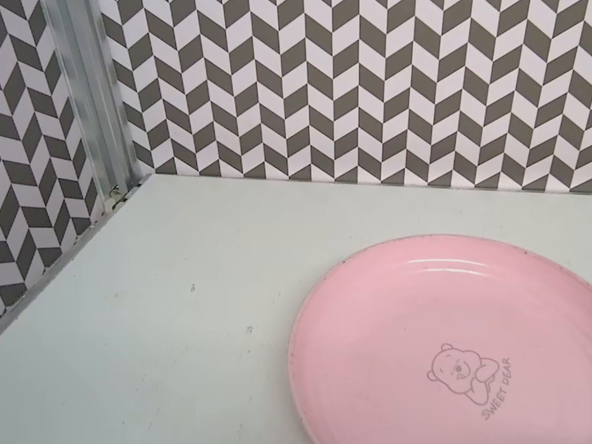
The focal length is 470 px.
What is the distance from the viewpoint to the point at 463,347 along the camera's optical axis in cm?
28.2

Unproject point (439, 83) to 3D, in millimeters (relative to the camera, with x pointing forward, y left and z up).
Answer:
(437, -143, 126)

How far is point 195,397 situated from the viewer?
27.7cm

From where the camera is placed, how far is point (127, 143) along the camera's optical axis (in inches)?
20.53

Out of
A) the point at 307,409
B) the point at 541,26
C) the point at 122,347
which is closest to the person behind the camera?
the point at 307,409

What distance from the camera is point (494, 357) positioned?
0.27 m

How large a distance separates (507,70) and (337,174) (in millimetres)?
196

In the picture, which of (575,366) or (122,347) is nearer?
(575,366)

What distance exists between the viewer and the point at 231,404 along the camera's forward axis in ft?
0.89

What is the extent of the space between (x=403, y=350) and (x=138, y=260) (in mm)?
218

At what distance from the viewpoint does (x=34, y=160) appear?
17.45 inches

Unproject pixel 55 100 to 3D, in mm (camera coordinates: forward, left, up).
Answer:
(461, 220, 106)

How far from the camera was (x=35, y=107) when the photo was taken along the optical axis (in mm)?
438

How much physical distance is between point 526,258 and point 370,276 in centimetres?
11.0

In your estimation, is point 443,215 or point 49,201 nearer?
point 443,215

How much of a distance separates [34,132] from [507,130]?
0.44 m

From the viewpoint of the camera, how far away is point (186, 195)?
46.7 centimetres

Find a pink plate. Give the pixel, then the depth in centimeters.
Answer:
(477, 384), 26.1 centimeters
